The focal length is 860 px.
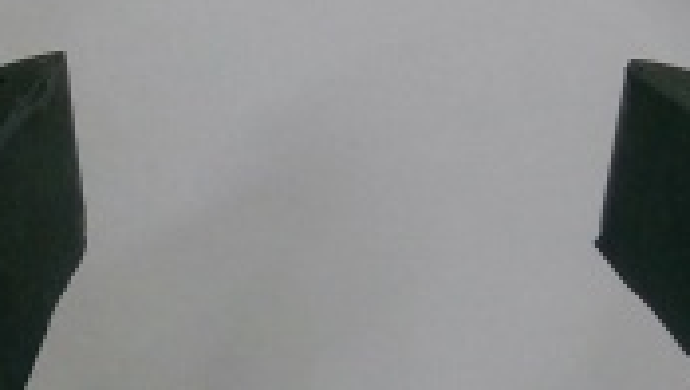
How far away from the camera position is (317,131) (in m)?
0.19

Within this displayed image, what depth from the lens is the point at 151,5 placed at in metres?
0.19

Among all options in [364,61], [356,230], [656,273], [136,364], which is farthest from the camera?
[364,61]

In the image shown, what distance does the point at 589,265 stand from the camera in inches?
7.61

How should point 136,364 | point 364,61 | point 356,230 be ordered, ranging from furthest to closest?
point 364,61, point 356,230, point 136,364

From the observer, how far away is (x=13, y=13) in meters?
0.18

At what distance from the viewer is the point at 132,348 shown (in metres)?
0.15

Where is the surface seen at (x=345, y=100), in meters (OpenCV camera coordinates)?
(0.000, -0.022, 0.194)

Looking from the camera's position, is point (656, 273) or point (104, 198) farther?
point (104, 198)

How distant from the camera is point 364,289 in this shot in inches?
6.82

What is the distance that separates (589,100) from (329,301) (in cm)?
9.2

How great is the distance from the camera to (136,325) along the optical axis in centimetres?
15.5

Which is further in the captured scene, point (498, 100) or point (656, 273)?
point (498, 100)

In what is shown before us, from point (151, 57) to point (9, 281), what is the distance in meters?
0.11

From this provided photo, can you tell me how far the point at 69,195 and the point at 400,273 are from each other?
87mm

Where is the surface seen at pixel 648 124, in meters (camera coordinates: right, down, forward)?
(0.035, -0.008, 0.102)

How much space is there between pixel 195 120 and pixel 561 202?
85mm

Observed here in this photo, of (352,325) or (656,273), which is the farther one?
(352,325)

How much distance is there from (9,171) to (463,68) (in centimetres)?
14.3

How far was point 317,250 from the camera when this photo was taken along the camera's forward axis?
174mm

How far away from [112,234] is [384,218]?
0.185 feet

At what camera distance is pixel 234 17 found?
19.6cm

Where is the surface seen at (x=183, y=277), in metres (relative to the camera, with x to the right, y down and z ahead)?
(-0.031, 0.016, 0.163)
